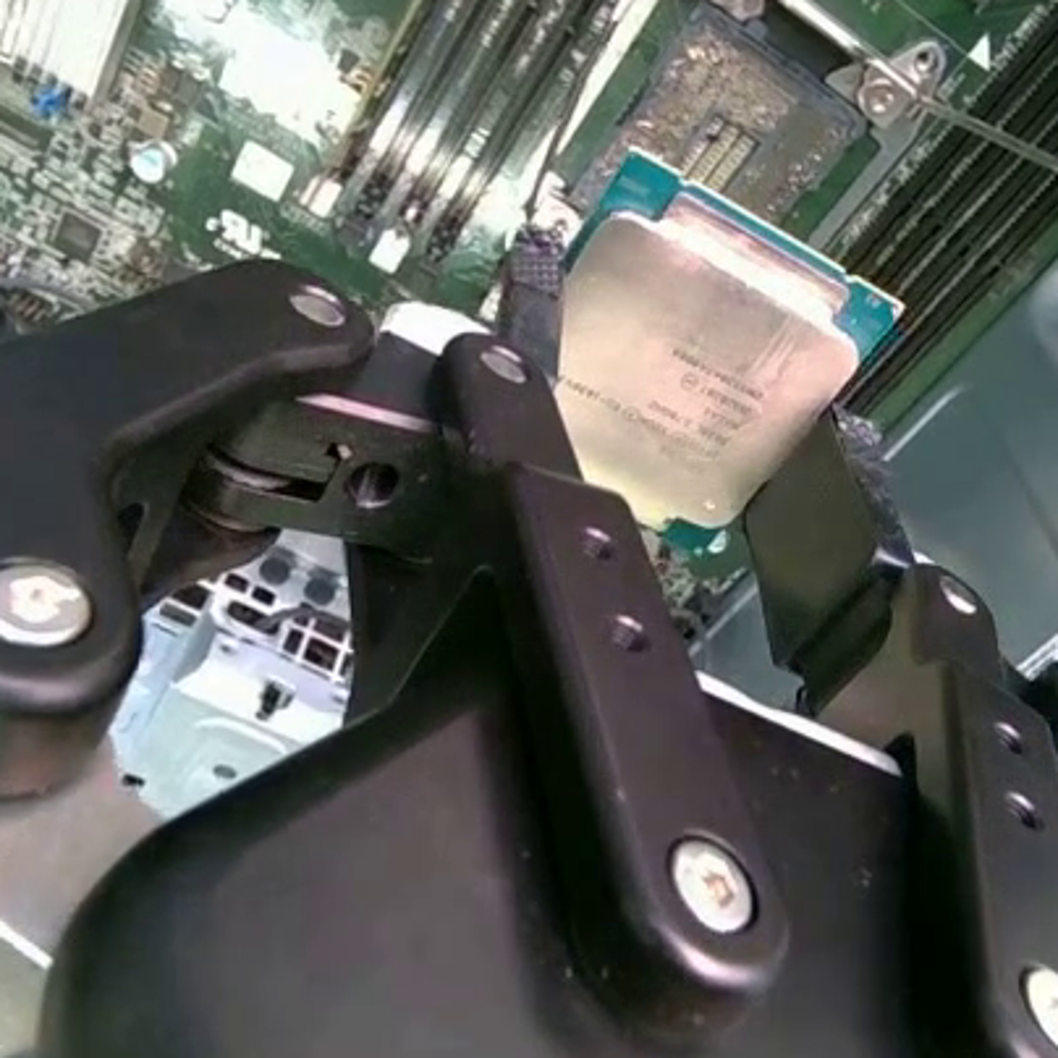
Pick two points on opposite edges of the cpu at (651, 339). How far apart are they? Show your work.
True span ≈ 4.0 cm
Opposite edges: (566, 289), (804, 431)
Span in the image = √((804 − 566)² + (431 − 289)²) = 277 px
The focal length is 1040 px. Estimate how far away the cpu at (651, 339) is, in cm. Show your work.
Distance = focal length × true span ÷ span in the image = 1040 × 4.0 ÷ 277 = 15.0 cm
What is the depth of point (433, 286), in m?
0.284
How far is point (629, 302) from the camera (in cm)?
13.9
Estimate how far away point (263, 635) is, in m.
0.340
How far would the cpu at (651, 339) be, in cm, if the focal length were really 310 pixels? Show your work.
Distance = focal length × true span ÷ span in the image = 310 × 4.0 ÷ 277 = 4.5 cm
